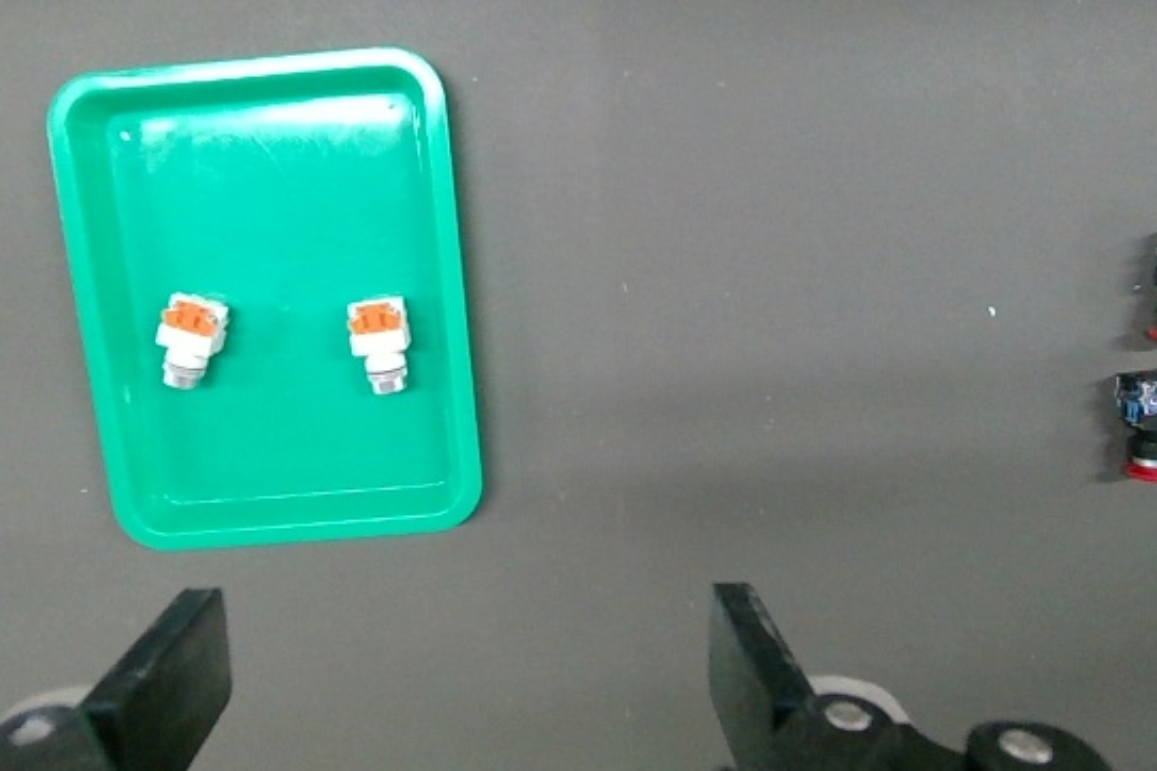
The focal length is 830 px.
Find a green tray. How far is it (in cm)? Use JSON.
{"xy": [278, 186], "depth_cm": 57.4}
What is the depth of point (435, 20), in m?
0.554
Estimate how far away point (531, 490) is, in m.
0.611
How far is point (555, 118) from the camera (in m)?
0.564
